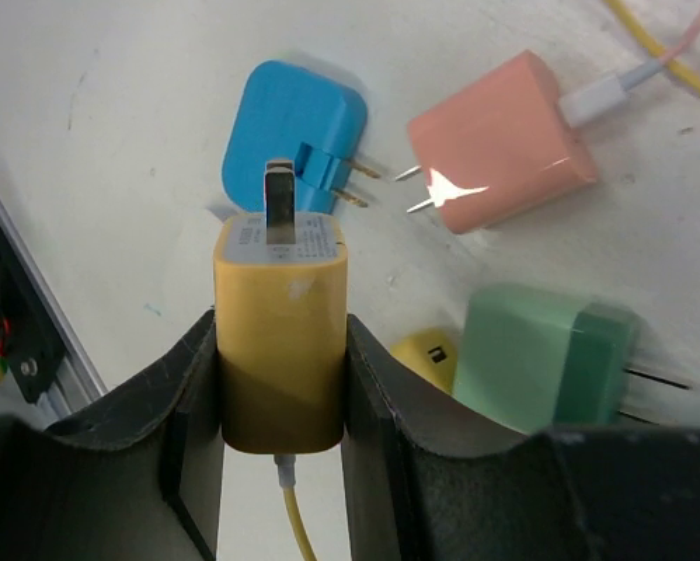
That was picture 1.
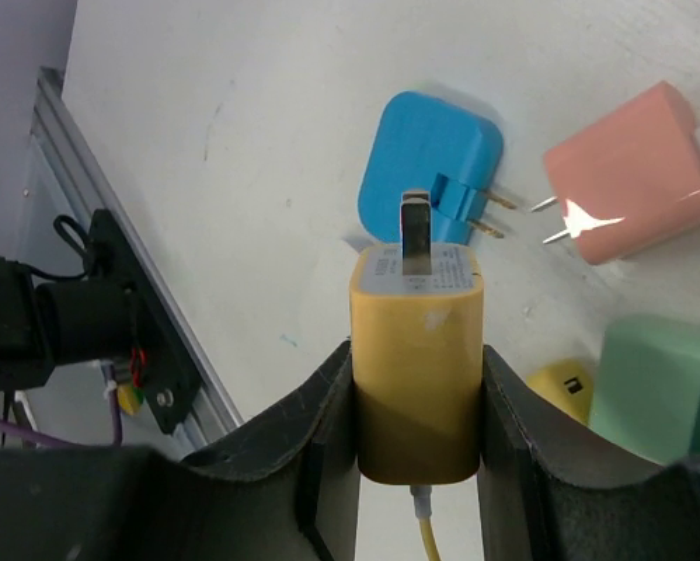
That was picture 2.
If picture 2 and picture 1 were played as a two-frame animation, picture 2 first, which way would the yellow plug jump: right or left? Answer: Left.
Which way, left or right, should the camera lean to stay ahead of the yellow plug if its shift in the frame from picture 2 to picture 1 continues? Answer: Left.
